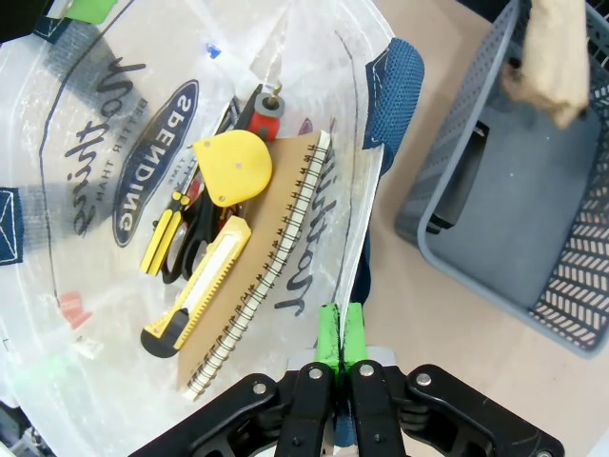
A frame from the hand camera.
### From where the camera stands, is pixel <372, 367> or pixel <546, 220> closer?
pixel <372, 367>

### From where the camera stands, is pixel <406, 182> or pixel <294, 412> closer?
pixel <294, 412>

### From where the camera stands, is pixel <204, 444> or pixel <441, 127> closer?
pixel <204, 444>

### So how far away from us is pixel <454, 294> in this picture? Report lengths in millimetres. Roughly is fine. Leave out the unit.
371

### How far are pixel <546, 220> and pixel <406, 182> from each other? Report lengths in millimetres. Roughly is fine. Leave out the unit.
199

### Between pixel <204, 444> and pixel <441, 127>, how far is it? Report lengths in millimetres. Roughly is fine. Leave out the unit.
379

